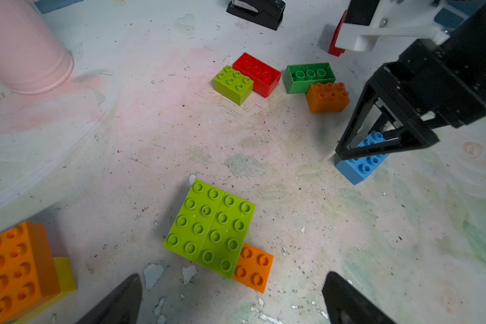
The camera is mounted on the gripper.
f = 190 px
If the green-orange block at (184, 241) were picked up and set down at the black stapler, it would have traveled across the image to the right.
The way the black stapler must go, vertically in the frame, to land at the orange top brick at (328, 97) is down.
The orange top brick at (328, 97), when compared with the green-orange block at (184, 241) in the photo, sits on the right.
Horizontally, the green brick at (313, 73) falls on this side of the gripper in the photo: right
the depth move for the black stapler to reach the green-orange block at (184, 241), relative to the camera, is closer
